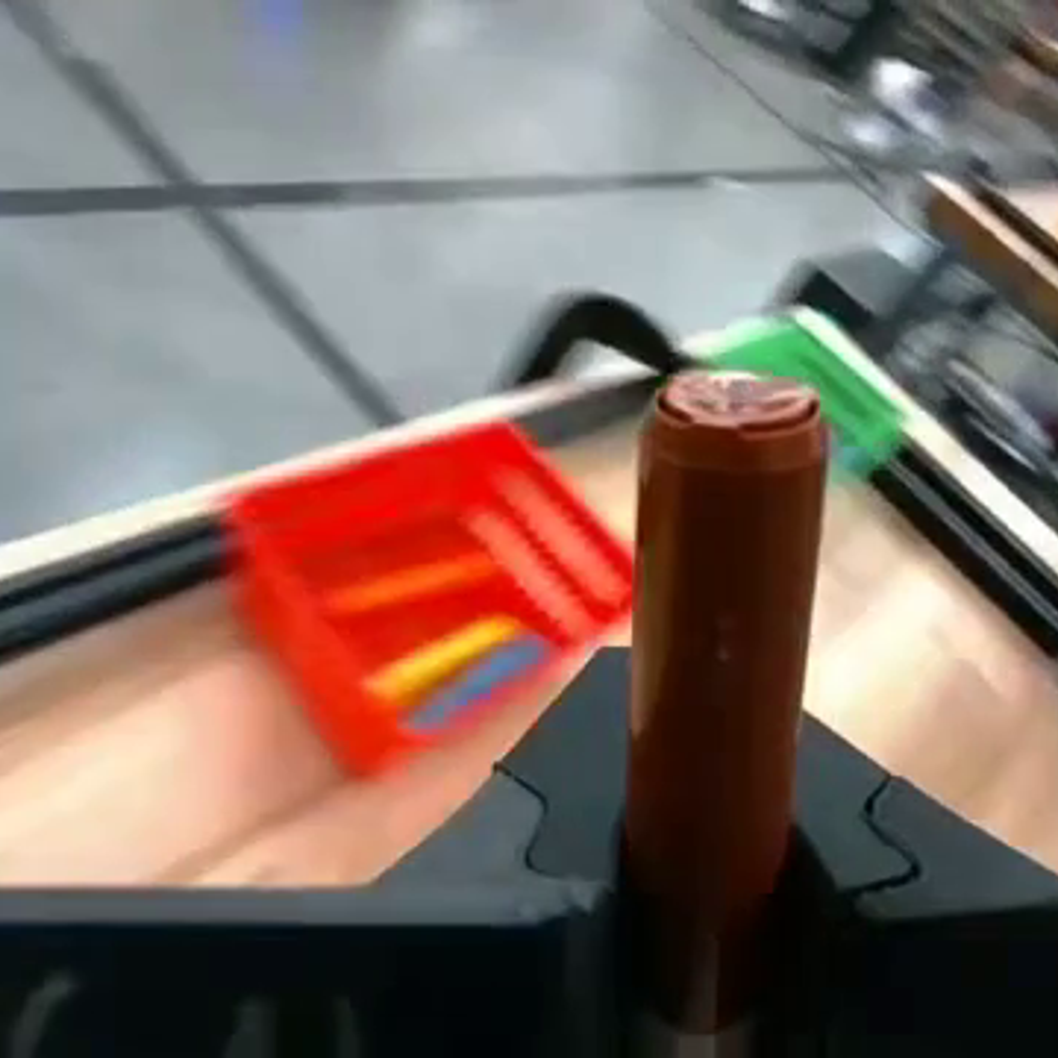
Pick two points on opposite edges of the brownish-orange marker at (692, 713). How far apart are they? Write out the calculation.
True size ≈ 1.2 cm
Edge pixels: (630, 711), (800, 719)
Apparent size = √((800 − 630)² + (719 − 711)²) = 170 px
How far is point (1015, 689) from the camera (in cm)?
62.9
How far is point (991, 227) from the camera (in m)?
1.68
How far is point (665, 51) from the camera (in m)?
4.41
